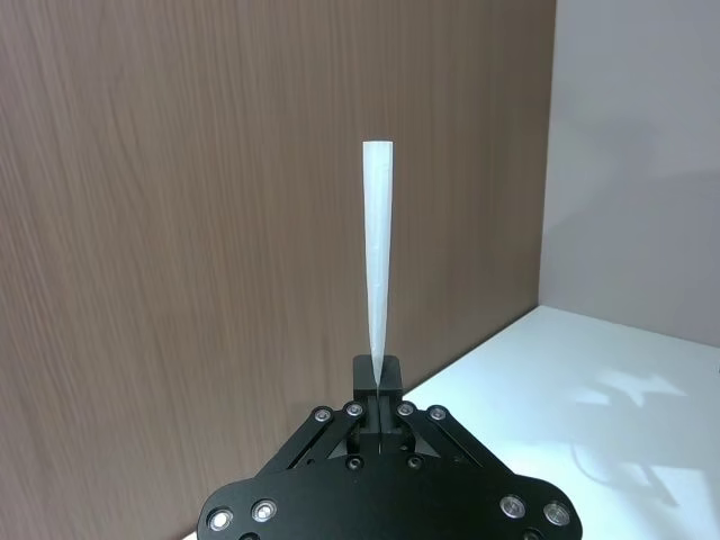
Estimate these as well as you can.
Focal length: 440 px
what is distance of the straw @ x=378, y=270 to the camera In this image, the depth of the straw @ x=378, y=270 is roughly 15.4 cm.
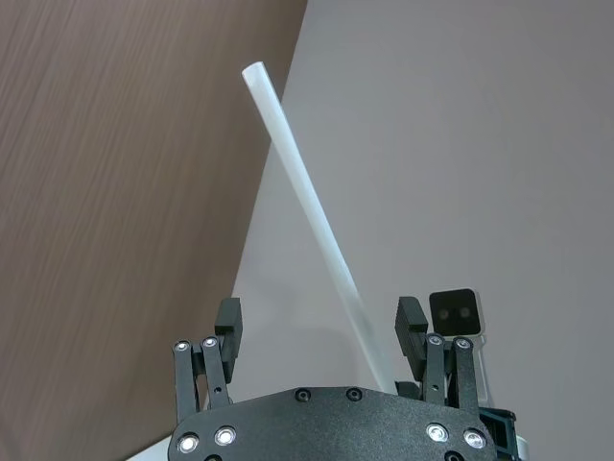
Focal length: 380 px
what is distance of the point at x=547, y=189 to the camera In this image, the depth of the point at x=547, y=189 is roughly 74.3 cm.
